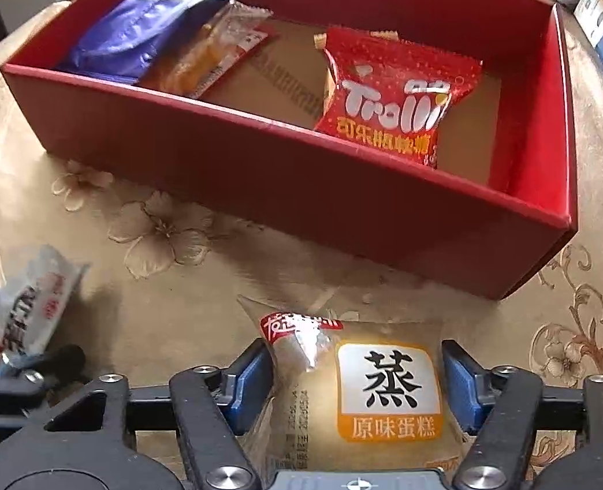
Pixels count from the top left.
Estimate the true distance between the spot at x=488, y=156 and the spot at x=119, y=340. 21.7 centimetres
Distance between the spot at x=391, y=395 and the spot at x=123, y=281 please 14.2 centimetres
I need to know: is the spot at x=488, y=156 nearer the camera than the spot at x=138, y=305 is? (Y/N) N
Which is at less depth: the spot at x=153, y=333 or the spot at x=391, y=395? the spot at x=391, y=395
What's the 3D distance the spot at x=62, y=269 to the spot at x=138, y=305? 4.1 centimetres
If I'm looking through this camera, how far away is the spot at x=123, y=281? 19.5 centimetres
